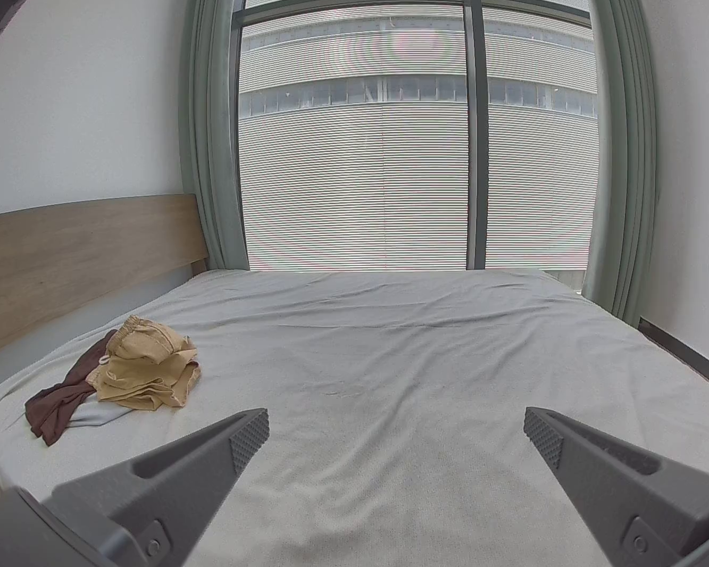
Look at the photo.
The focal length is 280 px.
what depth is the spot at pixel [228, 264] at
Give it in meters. 1.621m.
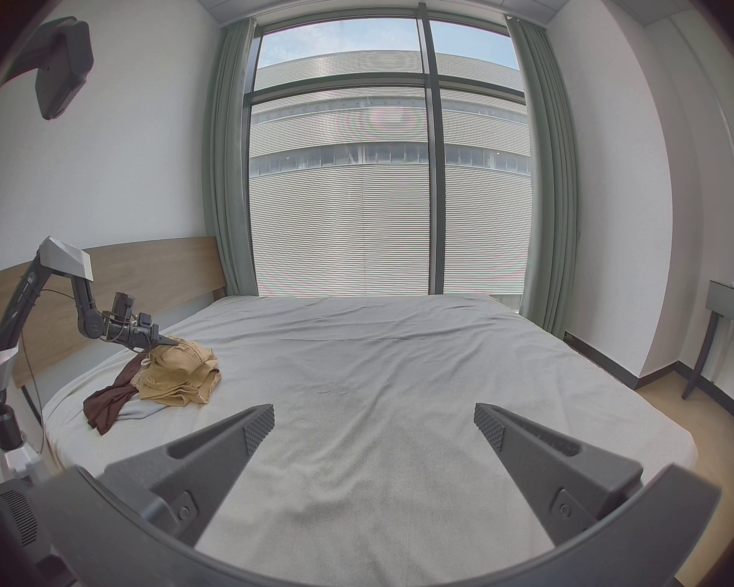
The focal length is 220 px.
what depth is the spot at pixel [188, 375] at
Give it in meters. 0.495m.
